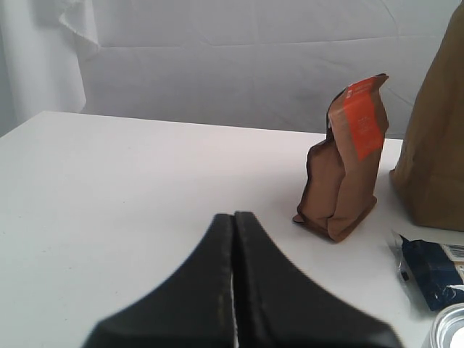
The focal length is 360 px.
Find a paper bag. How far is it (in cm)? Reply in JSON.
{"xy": [342, 164], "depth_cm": 36.5}
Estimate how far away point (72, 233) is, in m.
0.408
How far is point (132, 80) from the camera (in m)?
0.874
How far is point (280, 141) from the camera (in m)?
0.618
